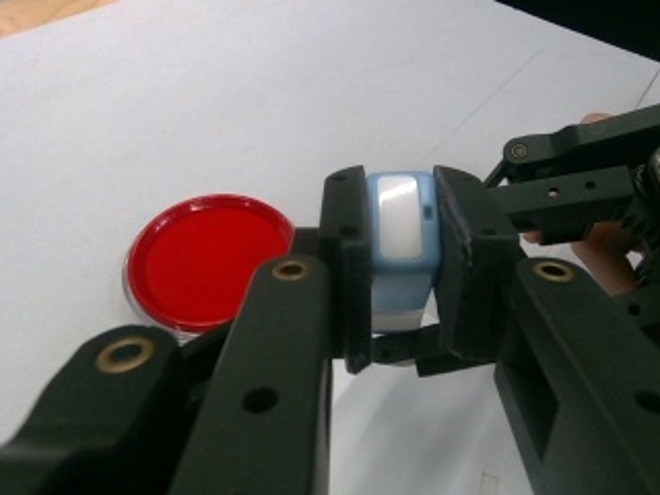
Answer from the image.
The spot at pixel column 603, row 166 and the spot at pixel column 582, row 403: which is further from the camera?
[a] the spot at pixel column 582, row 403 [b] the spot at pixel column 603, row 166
b
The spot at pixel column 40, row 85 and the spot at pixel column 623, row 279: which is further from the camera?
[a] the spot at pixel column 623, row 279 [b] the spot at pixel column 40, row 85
b
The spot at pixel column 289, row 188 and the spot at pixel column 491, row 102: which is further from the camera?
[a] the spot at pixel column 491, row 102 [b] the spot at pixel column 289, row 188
a
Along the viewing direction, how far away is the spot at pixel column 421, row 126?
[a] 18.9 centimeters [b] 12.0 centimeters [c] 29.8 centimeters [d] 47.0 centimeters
c
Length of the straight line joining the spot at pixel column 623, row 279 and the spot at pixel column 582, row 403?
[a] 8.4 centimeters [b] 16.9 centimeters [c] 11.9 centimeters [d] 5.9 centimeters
c
